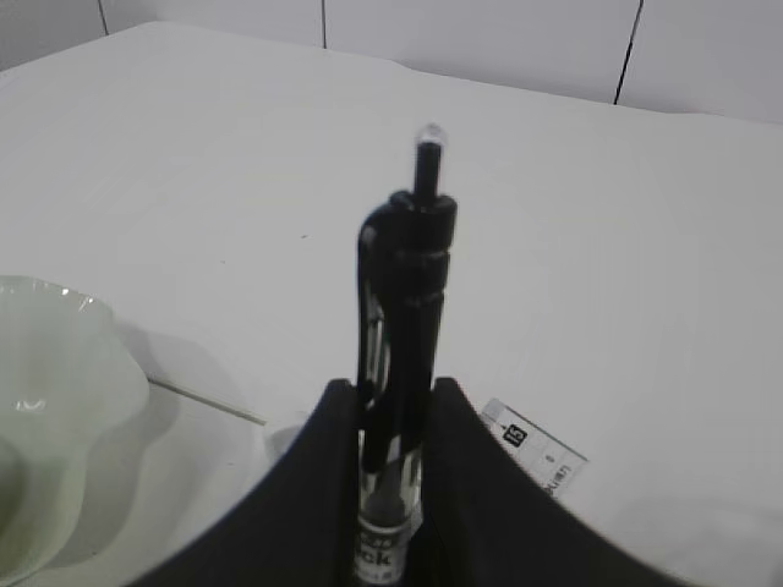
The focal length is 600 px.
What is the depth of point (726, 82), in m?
0.666
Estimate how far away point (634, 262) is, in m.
0.456
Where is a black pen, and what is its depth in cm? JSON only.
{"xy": [415, 269], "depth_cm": 10.0}
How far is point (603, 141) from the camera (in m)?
0.625
